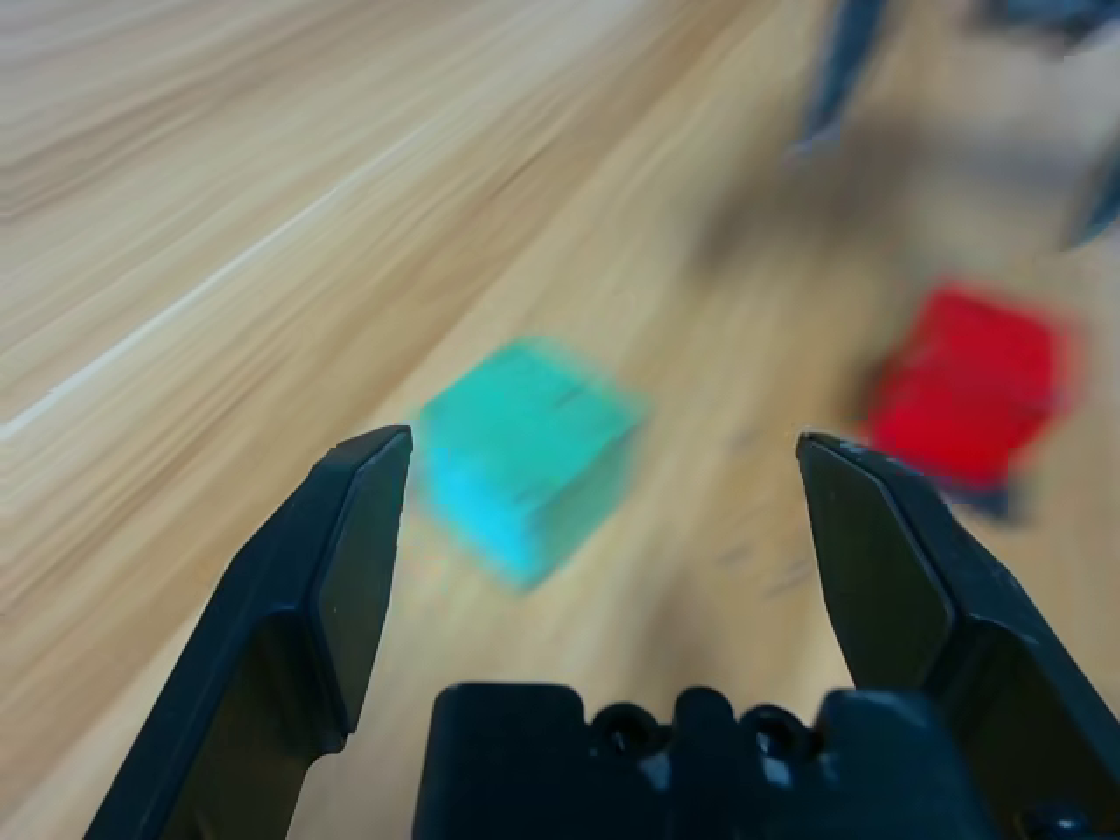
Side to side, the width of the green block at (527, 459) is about 5.5 cm.
